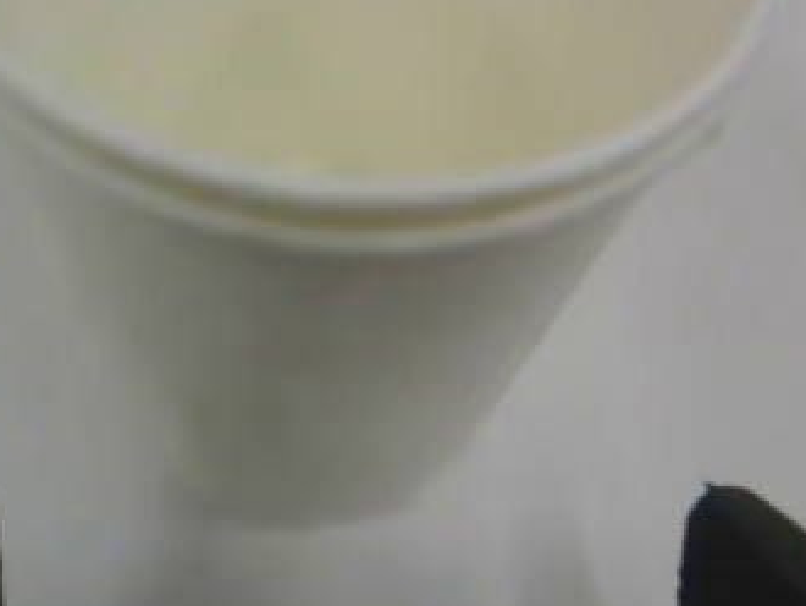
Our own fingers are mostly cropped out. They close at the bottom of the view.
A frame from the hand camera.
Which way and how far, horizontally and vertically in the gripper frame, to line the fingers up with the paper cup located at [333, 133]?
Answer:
left: 0.1 centimetres, up: 2.9 centimetres
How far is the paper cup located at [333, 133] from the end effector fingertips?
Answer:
7.1 centimetres
